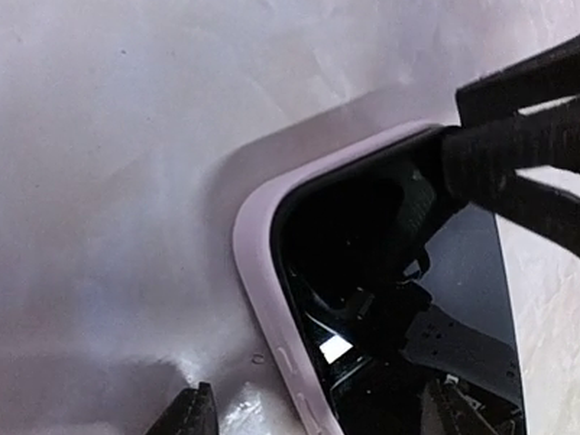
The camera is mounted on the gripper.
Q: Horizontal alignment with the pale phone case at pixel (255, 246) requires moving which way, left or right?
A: Left.
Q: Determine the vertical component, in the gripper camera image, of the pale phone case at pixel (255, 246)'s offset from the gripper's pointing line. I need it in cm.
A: Up 2.8 centimeters.
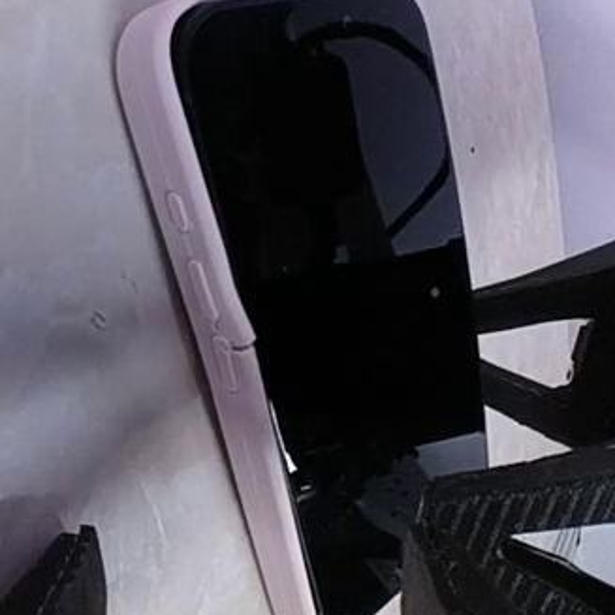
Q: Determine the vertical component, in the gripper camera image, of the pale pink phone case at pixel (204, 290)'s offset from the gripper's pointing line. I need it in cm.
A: Up 2.8 centimeters.
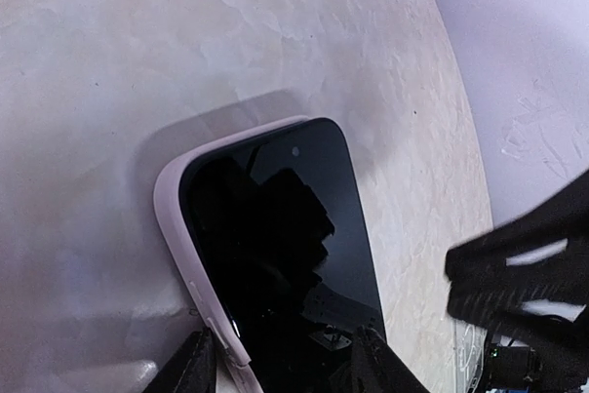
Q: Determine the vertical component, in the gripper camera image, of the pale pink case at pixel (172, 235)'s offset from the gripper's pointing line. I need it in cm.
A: Up 3.4 centimeters.
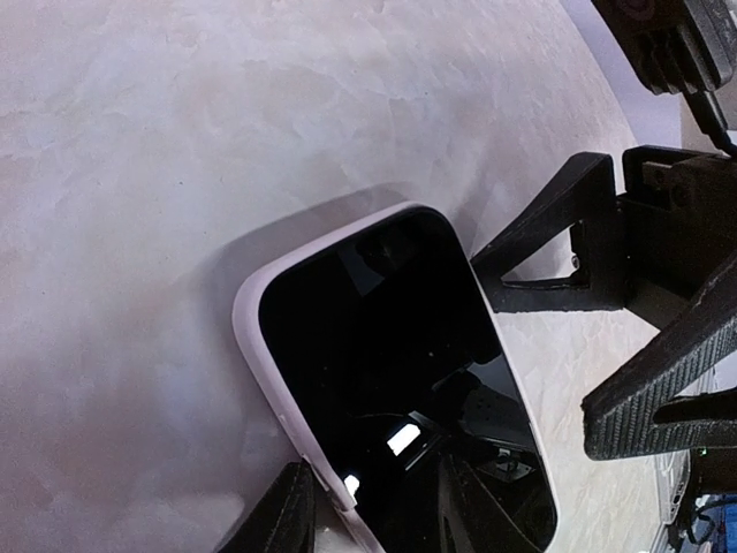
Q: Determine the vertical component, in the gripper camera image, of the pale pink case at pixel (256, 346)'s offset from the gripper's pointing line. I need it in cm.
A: Up 3.4 centimeters.
